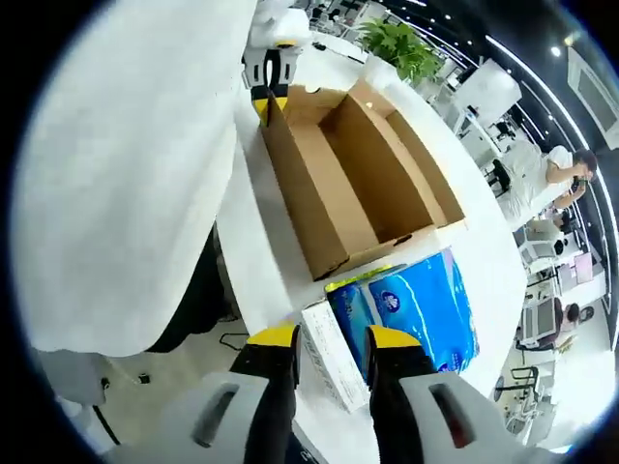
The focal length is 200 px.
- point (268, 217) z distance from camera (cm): 25.8
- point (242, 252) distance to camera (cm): 22.7
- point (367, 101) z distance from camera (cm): 35.1
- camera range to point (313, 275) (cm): 24.5
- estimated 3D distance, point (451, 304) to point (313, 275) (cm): 15.9
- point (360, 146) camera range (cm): 32.2
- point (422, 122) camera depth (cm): 68.8
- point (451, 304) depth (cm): 15.2
